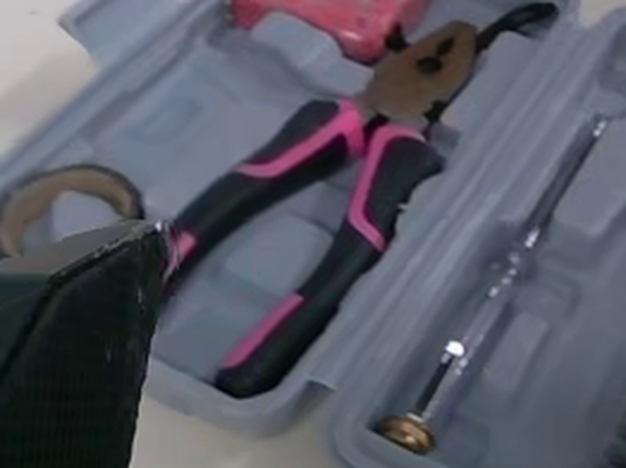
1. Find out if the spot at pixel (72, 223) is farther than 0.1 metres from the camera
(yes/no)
yes
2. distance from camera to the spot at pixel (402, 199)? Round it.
0.28 metres
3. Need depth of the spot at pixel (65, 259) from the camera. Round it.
0.08 metres
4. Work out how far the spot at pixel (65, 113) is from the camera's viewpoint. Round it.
0.31 metres
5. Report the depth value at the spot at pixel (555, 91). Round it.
0.29 metres
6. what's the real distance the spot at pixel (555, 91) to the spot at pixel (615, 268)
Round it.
0.07 metres
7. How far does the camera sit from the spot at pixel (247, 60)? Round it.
0.32 metres
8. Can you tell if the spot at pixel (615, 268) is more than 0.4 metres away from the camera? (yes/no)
no
